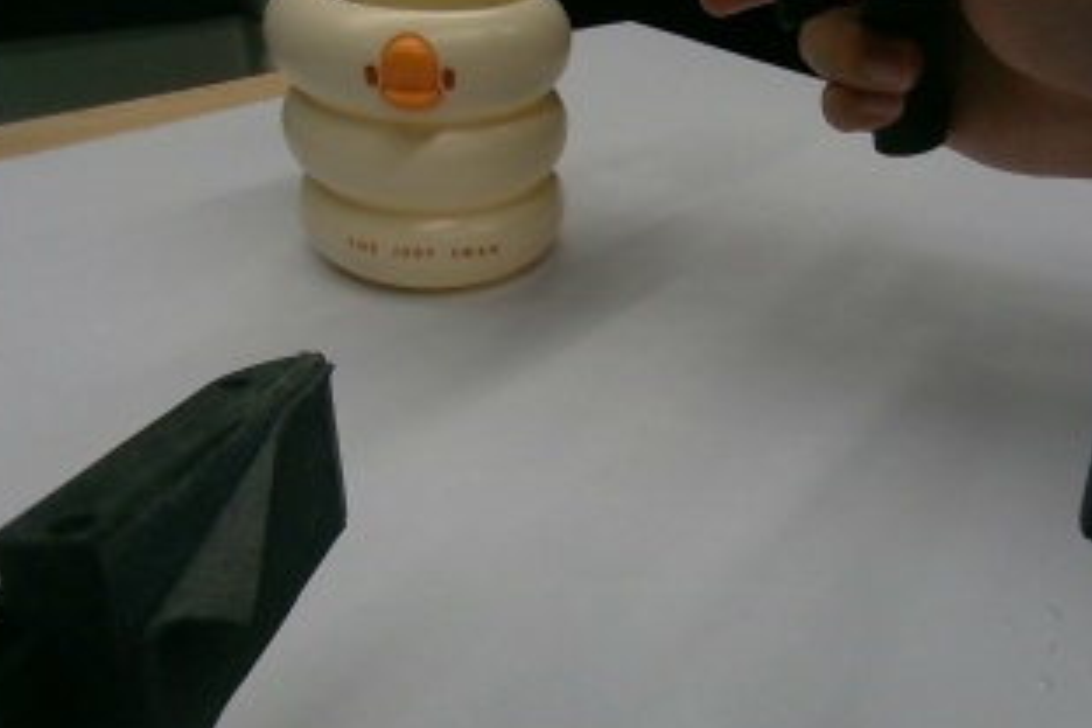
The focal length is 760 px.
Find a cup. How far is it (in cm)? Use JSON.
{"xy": [425, 113], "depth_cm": 23.9}
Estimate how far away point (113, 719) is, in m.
0.058
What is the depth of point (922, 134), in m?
0.245
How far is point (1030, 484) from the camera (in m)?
0.237
